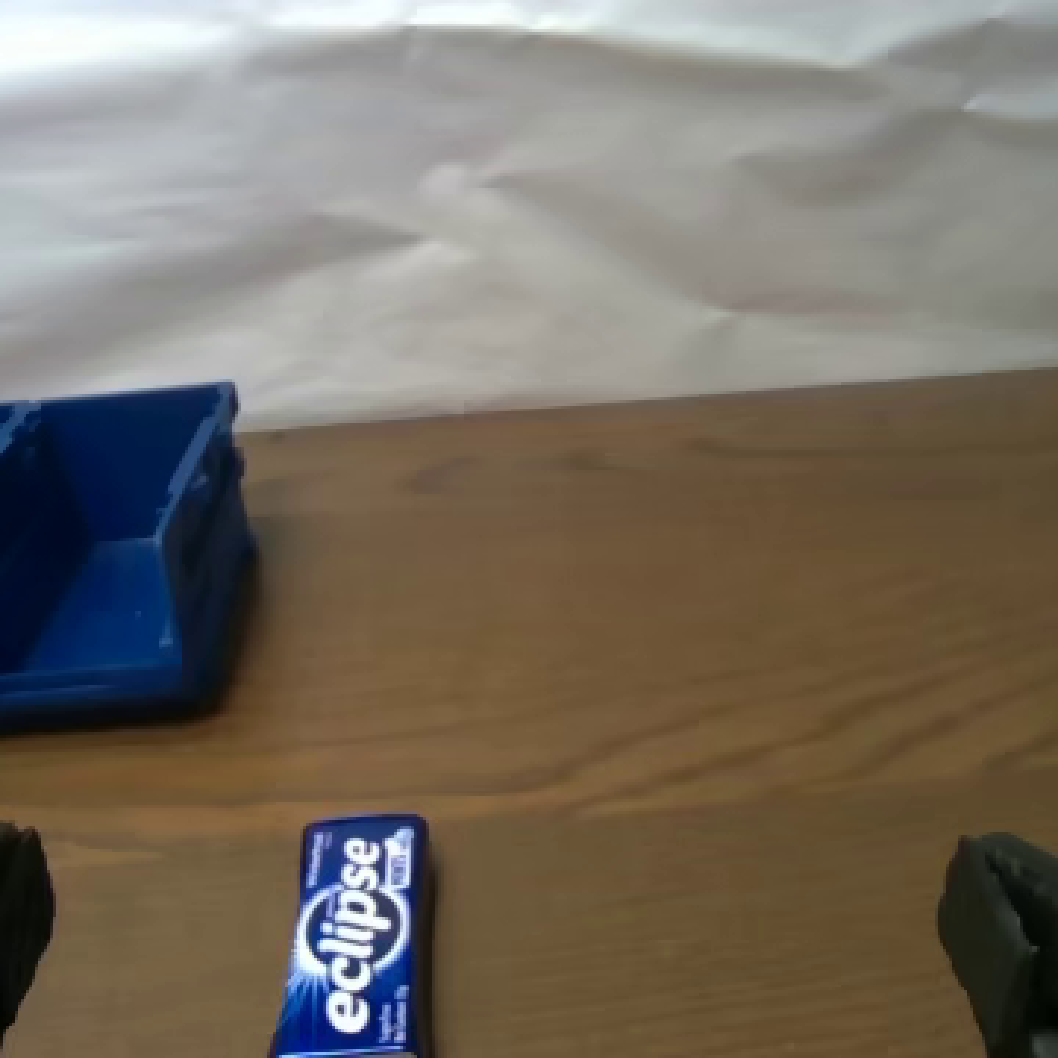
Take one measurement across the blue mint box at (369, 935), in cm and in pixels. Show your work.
Actual size ≈ 3.5 cm
Opposite edges: (294, 934), (427, 937)
Size in the image = √((427 − 294)² + (937 − 934)²) = 133 px
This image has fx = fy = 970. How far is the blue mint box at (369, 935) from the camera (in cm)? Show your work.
Distance from the camera = focal length × actual size / size in the image = 970 × 3.5 / 133 = 25.5 cm
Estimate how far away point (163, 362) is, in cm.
58.4
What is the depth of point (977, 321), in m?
0.621
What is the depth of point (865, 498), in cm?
50.4
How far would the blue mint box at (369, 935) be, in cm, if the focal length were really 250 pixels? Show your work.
Distance from the camera = focal length × actual size / size in the image = 250 × 3.5 / 133 = 6.6 cm
